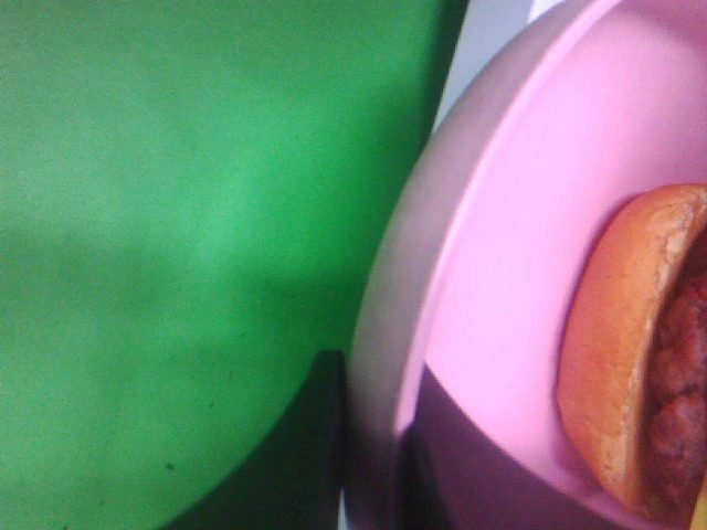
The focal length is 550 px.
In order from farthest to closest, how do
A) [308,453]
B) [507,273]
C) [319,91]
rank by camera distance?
[319,91], [507,273], [308,453]

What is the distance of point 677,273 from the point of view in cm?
14.5

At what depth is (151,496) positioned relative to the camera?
0.560ft

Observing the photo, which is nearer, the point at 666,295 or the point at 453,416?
the point at 453,416

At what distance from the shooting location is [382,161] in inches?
7.74

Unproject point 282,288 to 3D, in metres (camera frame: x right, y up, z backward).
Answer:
(-0.024, -0.014, -0.182)

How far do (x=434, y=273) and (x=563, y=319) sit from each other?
9.2 centimetres

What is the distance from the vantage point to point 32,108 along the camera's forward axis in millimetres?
134

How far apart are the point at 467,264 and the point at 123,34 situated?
105 millimetres

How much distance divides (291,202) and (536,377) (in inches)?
3.57

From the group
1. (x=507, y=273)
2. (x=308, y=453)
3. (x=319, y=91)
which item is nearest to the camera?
(x=308, y=453)

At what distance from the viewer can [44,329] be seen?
0.145 m

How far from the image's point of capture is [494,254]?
14.0 centimetres

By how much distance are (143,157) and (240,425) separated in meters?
0.091

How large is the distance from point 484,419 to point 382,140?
0.099m

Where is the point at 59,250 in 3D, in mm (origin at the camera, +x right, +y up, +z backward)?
(-76, -1, -143)

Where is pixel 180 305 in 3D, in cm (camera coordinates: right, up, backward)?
(-5.1, -1.8, -16.4)

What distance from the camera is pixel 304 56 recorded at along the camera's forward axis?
17.1 cm

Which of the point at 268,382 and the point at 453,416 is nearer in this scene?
the point at 453,416

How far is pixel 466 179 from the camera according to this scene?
86 mm

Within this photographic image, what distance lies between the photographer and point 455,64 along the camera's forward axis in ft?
0.622

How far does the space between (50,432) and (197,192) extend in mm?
76

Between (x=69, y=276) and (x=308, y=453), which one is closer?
(x=308, y=453)
